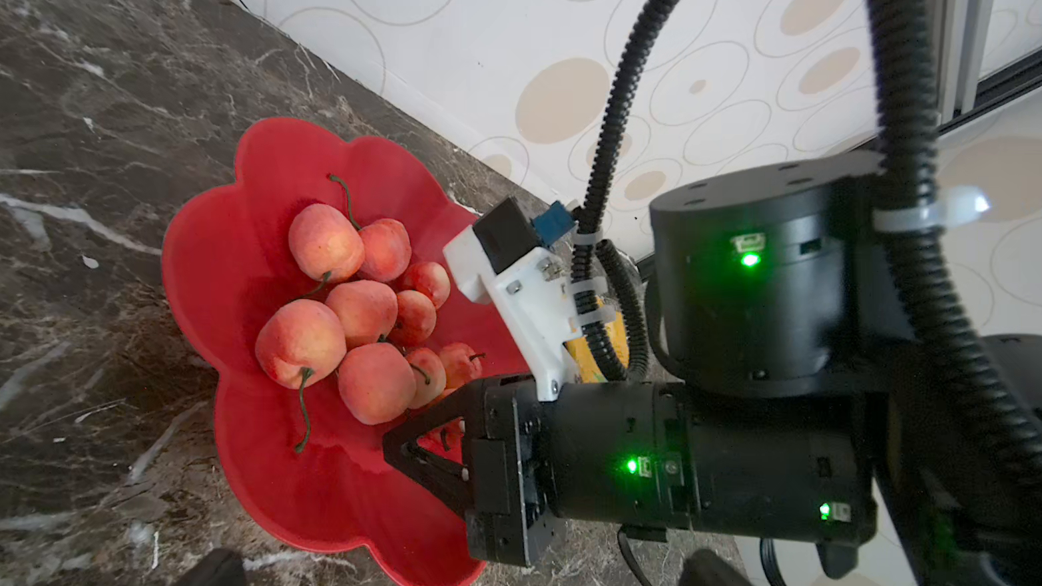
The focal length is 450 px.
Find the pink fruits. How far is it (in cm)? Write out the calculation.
Pixel: (360, 313)
Edge pixels: (352, 282), (379, 337)
Apparent size = sqrt((379 - 352)^2 + (337 - 282)^2) = 61 px
True size: about 3.3 cm
Distance from the camera = focal length * true size / apparent size = 450 * 3.3 / 61 = 24.3 cm
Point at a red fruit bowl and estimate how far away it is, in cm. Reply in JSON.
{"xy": [242, 232], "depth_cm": 21.9}
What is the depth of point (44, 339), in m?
0.178
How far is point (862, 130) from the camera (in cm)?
61.8
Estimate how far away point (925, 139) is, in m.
0.097
